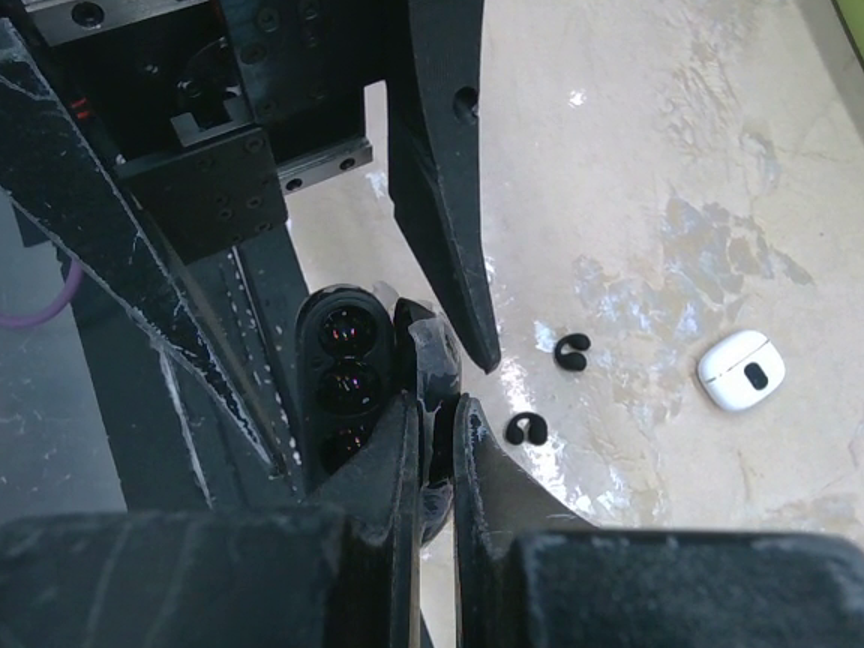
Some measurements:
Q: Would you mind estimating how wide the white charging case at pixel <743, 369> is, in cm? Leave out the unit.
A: 5.3
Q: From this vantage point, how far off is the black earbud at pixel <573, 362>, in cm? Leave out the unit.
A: 39.3
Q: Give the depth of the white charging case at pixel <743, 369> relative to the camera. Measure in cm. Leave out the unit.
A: 38.1
